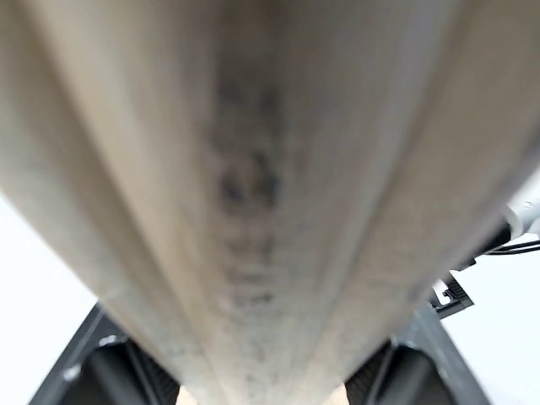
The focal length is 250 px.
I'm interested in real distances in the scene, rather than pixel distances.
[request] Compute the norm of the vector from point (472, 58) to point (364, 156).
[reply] 1.8 centimetres
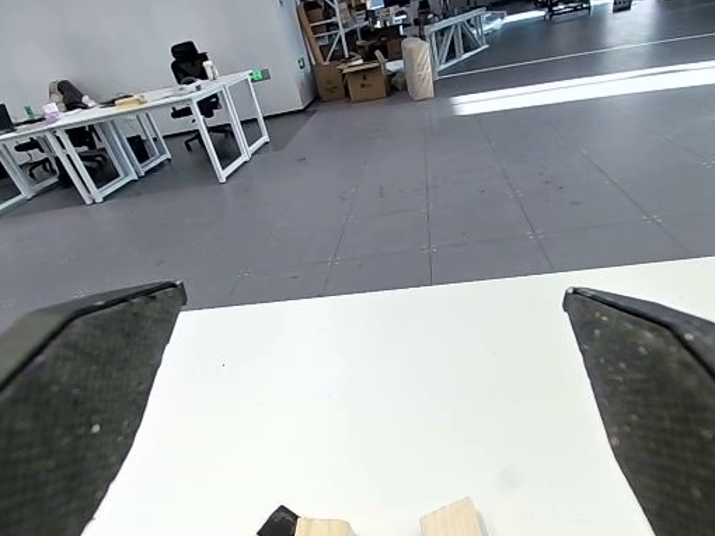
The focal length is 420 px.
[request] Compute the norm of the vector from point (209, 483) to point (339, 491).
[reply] 10.9 centimetres
